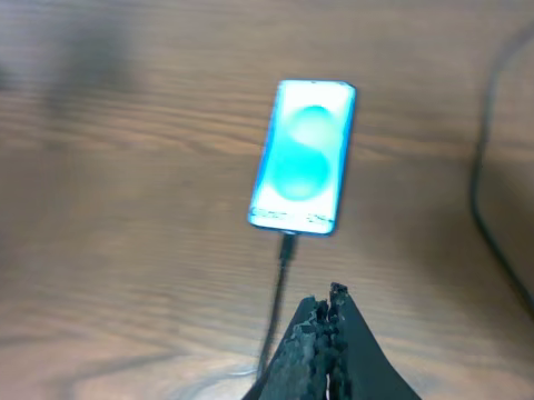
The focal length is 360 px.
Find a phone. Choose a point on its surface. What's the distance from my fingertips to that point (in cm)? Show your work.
Where the fingertips would meet: at (317, 330), depth ~ 9.5 cm
Phone: at (300, 172), depth ~ 32.4 cm
Ahead = object depth - fingertip depth = 32.4 - 9.5 = 22.9 cm
Right of the fingertips ~ -1.5 cm
Down from the fingertips ~ -5.8 cm
Distance = sqrt(ahead**2 + right**2 + down**2) = sqrt(22.9**2 + (-1.5)**2 + (-5.8)**2) = 23.7 cm
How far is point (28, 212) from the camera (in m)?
0.348
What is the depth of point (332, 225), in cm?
30.9
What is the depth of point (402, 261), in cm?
29.3
